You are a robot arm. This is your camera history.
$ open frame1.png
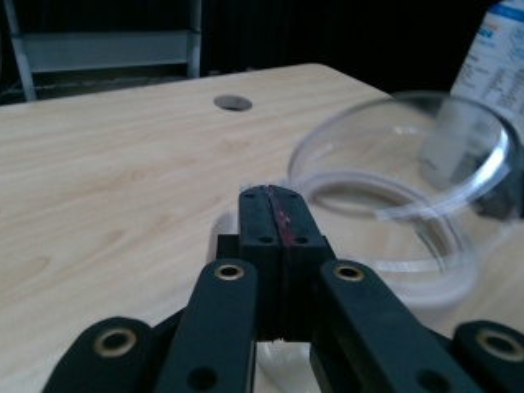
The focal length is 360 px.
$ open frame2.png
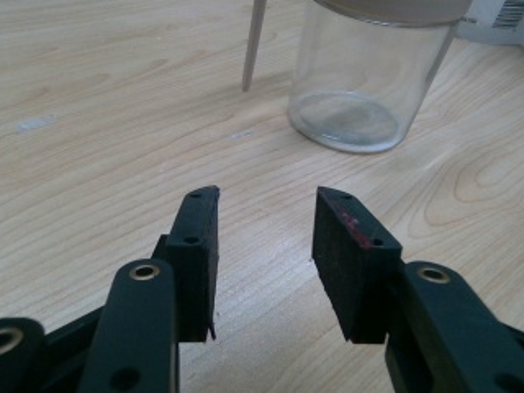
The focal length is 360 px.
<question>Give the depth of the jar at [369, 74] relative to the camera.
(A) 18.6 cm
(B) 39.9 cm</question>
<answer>(A)</answer>
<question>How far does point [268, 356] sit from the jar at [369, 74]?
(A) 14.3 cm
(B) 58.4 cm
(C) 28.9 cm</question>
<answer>(A)</answer>
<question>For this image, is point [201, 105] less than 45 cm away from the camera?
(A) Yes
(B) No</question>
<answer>(A)</answer>
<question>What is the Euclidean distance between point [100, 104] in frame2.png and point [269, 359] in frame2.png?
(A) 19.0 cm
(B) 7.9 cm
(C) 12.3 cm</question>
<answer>(A)</answer>
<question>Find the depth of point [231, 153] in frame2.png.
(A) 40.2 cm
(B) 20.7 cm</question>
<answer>(B)</answer>
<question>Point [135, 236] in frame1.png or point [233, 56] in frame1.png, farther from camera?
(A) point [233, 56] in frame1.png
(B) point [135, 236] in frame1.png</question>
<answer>(A)</answer>
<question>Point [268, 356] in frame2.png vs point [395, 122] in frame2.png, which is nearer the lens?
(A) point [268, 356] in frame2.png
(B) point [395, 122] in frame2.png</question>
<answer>(A)</answer>
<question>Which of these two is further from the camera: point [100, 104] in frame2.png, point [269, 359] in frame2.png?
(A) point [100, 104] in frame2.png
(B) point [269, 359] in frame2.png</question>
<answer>(A)</answer>
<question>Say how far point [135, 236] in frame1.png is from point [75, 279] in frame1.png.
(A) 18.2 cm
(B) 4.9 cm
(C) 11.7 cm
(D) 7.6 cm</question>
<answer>(B)</answer>
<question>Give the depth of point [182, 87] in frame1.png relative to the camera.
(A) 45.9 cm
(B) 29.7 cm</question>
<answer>(A)</answer>
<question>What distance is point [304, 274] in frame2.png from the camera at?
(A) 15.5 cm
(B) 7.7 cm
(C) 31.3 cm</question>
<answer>(A)</answer>
